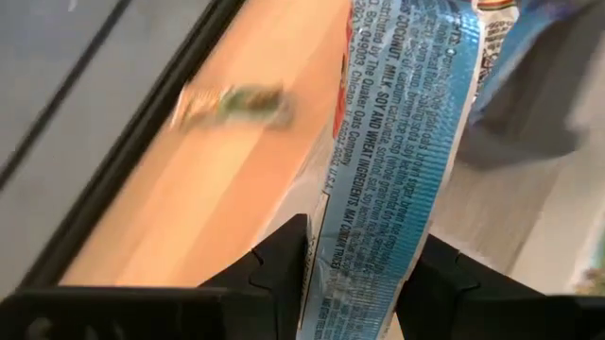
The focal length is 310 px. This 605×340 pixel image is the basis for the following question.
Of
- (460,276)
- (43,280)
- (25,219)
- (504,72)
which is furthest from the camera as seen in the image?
(25,219)

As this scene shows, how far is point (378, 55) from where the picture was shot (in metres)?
0.06

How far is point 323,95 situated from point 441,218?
152 mm

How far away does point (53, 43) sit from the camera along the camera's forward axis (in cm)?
143.0

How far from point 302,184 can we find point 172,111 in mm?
157

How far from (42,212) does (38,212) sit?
0.02 m

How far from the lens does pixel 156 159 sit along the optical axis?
305mm

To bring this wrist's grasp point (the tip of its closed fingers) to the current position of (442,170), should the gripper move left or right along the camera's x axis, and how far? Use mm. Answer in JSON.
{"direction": "right", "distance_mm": 19}

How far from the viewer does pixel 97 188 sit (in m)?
0.29

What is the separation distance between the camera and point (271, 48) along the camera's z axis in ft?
1.02

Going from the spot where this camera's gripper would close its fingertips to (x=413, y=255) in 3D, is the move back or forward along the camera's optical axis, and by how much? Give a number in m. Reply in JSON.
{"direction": "back", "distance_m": 0.040}

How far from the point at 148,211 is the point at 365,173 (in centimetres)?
28.3

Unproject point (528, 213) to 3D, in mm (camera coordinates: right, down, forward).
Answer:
(177, 33, 240)

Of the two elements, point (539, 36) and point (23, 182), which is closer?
point (539, 36)

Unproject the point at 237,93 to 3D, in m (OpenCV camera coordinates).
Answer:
(-0.063, -0.075, 0.286)

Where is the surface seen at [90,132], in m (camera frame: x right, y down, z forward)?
(-0.939, -0.175, 1.324)

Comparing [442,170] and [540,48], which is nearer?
[442,170]

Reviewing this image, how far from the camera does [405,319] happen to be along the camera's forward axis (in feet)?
0.26

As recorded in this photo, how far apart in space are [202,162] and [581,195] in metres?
0.32

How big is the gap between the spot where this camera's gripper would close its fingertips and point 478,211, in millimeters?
190

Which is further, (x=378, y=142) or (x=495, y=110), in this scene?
(x=495, y=110)

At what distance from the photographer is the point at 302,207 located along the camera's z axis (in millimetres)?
267

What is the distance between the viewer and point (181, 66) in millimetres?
307

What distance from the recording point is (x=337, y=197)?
6.8cm

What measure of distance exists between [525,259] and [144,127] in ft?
1.15

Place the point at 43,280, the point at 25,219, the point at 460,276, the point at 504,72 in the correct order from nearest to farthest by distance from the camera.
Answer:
the point at 460,276 < the point at 504,72 < the point at 43,280 < the point at 25,219

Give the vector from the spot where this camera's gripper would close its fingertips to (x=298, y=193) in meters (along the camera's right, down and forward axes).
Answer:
(-0.016, -0.001, 0.163)
